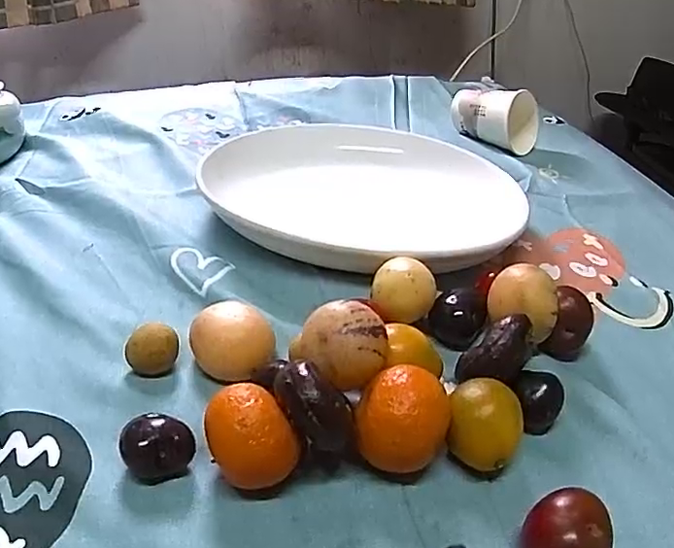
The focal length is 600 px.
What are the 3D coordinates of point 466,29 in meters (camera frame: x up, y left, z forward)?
(0.557, -0.320, 1.270)

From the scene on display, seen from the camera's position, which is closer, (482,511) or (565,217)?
(482,511)

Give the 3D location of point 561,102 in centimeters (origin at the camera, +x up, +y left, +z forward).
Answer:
(44.2, -58.5, 140.2)

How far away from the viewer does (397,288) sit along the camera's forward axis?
0.33 m

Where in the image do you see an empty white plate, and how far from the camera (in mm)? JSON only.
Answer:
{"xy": [361, 196], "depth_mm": 490}

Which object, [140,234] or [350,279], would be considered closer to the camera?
[350,279]

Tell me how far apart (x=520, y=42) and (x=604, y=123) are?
1.066ft

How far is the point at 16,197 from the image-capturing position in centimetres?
46.3

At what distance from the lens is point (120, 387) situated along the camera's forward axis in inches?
11.21

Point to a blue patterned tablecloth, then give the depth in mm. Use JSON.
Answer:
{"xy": [5, 308], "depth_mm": 331}

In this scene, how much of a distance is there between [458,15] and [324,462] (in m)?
1.23

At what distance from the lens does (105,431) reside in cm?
25.8

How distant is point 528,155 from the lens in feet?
2.09

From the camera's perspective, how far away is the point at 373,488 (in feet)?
0.81

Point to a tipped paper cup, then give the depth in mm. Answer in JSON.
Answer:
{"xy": [495, 119], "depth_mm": 617}

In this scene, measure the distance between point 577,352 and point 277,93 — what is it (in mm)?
517

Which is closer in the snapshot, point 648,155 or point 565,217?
point 565,217

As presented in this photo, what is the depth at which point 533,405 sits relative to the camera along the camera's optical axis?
281mm

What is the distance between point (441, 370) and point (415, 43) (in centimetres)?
112.9

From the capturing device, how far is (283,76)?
1248mm
